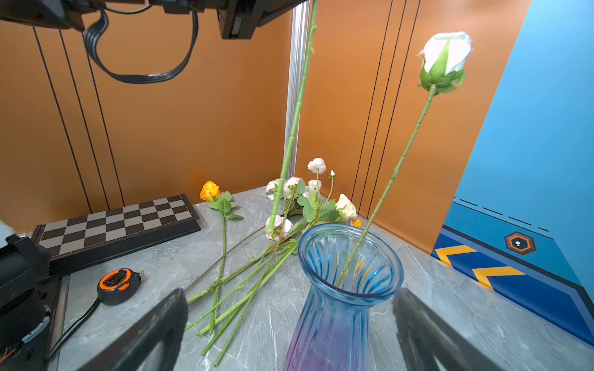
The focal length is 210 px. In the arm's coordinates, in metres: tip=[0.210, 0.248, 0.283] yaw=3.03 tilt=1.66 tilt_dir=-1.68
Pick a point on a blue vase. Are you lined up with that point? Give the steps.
Blue vase: pixel (337, 321)
Spot straight below the gripper: below the picture
Gap right in the picture ≈ 0.055 m
Gap up in the picture ≈ 0.065 m
Picture right, in the arm's axes = (cos(yaw), sin(yaw)) = (cos(3.03), sin(3.03)) = (-0.994, 0.111)
Picture up, in the arm's axes = (-sin(yaw), cos(yaw)) = (-0.111, -0.994)
Move = gap right * picture right + gap up * picture up = 0.055 * (-0.994, 0.111) + 0.065 * (-0.111, -0.994) = (-0.062, -0.059) m
Target = tip + move = (0.210, 0.248) + (-0.062, -0.059) = (0.148, 0.189) m
Length of the move = sqrt((-0.062)^2 + (-0.059)^2) = 0.086 m
Lined up (within 0.02 m)? 0.086 >= 0.02, so no
